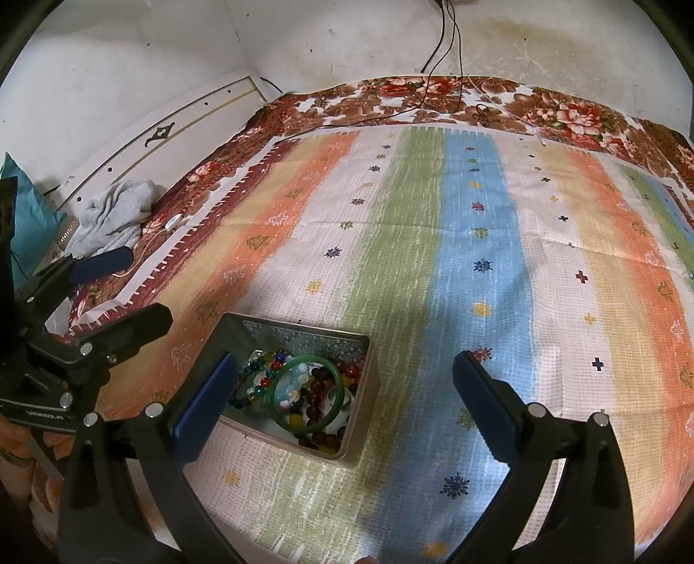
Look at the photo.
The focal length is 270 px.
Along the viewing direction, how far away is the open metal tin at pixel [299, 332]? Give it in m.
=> Looks like 0.208 m.
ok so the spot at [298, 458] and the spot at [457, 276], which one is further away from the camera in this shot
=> It's the spot at [457, 276].
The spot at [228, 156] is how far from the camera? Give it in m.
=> 0.740 m or so.
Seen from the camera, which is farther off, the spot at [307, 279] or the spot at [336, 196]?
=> The spot at [336, 196] is farther.
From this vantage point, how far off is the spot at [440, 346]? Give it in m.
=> Around 0.233 m.
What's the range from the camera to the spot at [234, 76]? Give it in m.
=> The depth is 0.882 m.
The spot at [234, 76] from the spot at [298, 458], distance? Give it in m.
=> Close to 1.388 m.
